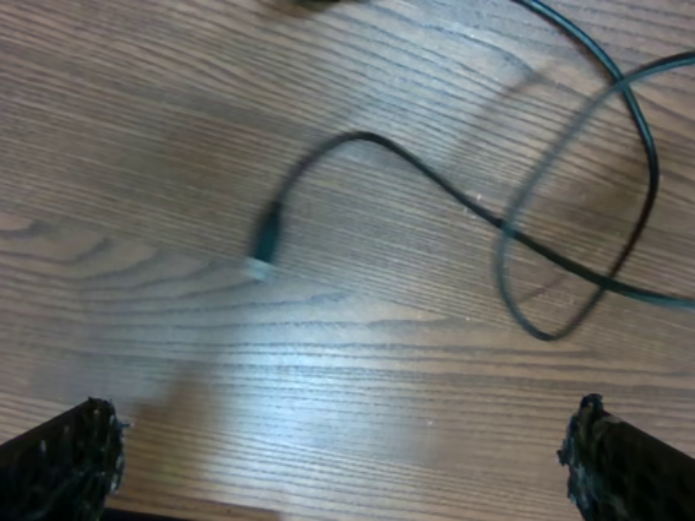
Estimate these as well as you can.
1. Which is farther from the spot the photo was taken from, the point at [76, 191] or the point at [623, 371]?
point at [623, 371]
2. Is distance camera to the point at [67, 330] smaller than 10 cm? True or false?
False.
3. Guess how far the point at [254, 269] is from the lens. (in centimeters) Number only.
28.4
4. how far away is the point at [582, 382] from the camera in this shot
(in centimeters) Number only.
32.8
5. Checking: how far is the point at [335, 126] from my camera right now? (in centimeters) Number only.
25.9
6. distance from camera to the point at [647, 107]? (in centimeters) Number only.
26.7
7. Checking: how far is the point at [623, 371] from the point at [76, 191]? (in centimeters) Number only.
37.0
